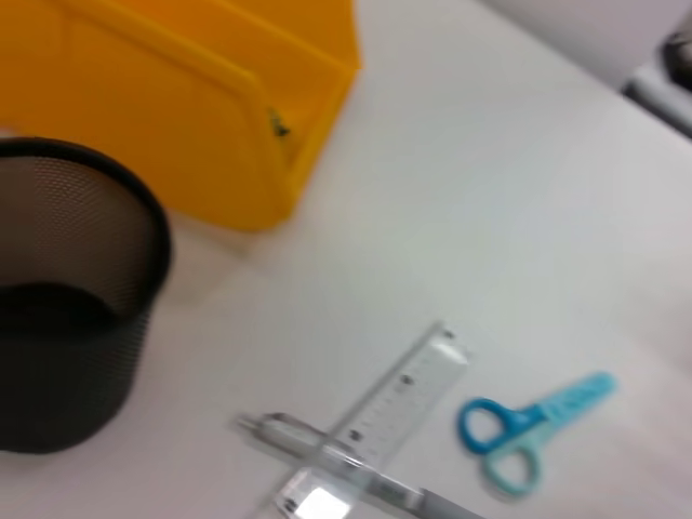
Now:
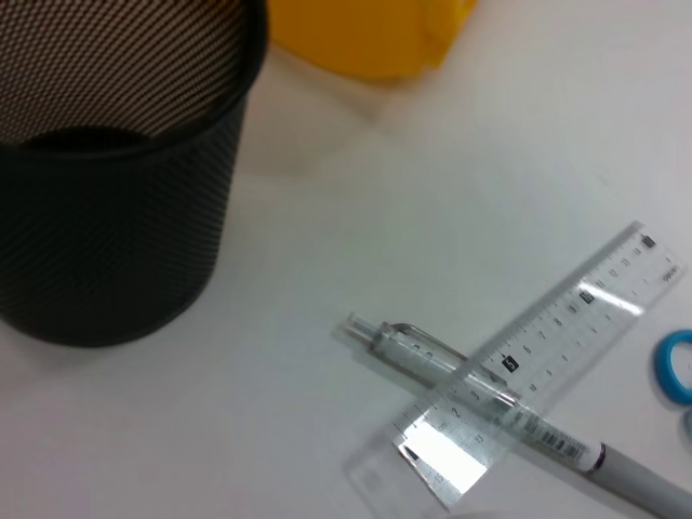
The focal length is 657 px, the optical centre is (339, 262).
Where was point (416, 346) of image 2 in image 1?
[289, 429]
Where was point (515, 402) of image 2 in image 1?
[360, 464]
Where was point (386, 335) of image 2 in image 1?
[266, 423]
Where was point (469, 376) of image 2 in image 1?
[327, 448]
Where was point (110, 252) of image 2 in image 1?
[74, 388]
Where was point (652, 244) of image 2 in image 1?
[452, 336]
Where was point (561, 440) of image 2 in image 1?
[394, 489]
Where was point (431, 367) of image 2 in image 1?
[300, 443]
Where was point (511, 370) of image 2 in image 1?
[357, 440]
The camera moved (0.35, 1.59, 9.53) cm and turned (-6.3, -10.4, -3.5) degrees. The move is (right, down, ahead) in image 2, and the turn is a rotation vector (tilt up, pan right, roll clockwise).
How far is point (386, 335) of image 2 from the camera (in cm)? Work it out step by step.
Match in image 1: (266, 423)
Lens distortion: small
With the camera's turn undone = (266, 423) rotated by (6.3, 10.4, 3.5) degrees = (379, 346)
Shift in y = 346 - 335 = 11 px
Pixels from centre = 346 - 262 = 84 px
Depth = (focal length * move down - pixels from centre * move ahead) / shift = (657 * 1.59 - 84 * 9.53) / 11 = (1044.63 - 800.52) / 11 = 244.11 / 11 = 22.2 cm
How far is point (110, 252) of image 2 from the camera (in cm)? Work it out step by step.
Match in image 1: (74, 388)
Lens distortion: small
With the camera's turn undone = (74, 388) rotated by (6.3, 10.4, 3.5) degrees = (203, 298)
Shift in x = 203 - 110 = 93 px
Pixels from centre = 203 - 339 = -136 px
Depth = (focal length * move right - pixels from centre * move ahead) / shift = (657 * 0.35 - (-136) * 9.53) / 93 = (229.95 - (-1296.08)) / 93 = 1526.03 / 93 = 16.4 cm
